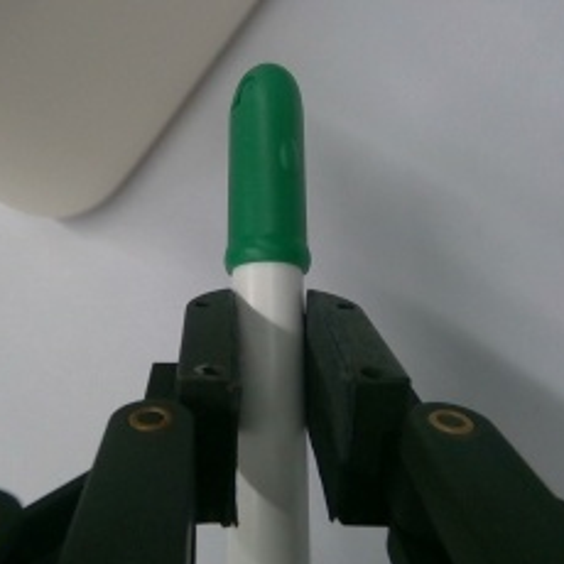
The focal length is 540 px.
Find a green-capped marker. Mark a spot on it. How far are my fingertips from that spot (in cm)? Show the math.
Where the fingertips would meet: pixel (257, 325), depth ~ 11.2 cm
Green-capped marker: pixel (268, 165), depth ~ 10.7 cm
Ahead = object depth - fingertip depth = 10.7 - 11.2 = -0.5 cm
Right of the fingertips ~ 0.2 cm
Down from the fingertips ~ -3.2 cm
Straight-line distance = sqrt(ahead**2 + right**2 + down**2) = sqrt((-0.5)**2 + 0.2**2 + (-3.2)**2) = 3.2 cm
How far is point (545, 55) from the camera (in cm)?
15.8
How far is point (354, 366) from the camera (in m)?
0.076
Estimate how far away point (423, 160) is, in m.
0.164
